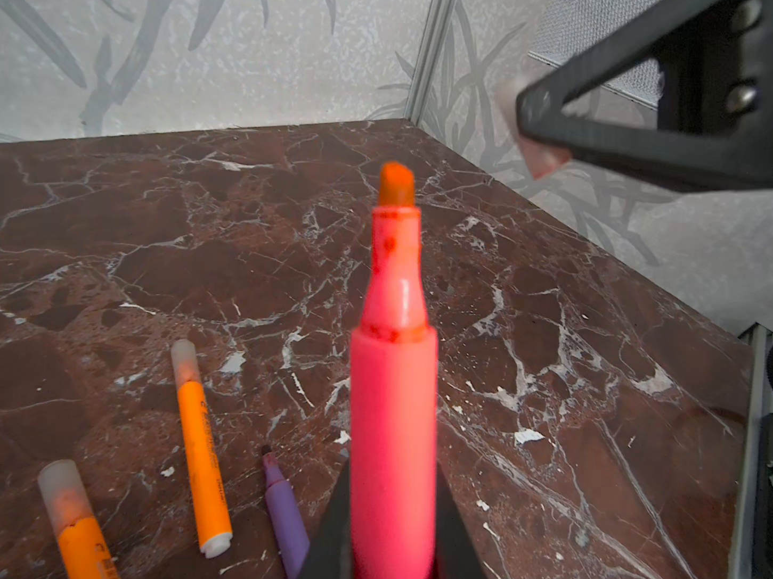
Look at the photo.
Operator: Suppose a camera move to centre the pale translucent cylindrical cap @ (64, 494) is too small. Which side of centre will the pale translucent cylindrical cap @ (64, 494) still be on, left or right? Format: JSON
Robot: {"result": "left"}
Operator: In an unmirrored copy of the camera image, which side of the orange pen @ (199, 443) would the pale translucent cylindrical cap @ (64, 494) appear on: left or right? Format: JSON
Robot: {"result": "left"}
